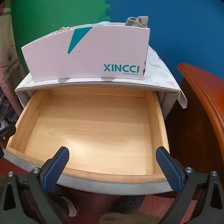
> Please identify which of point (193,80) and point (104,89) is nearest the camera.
point (193,80)
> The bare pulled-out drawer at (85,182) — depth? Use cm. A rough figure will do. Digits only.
15
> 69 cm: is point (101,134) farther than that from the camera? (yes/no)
no
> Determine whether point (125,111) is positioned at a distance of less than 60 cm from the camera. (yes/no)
yes
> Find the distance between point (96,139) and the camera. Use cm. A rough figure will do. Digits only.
28
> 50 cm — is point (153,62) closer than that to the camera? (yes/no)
yes
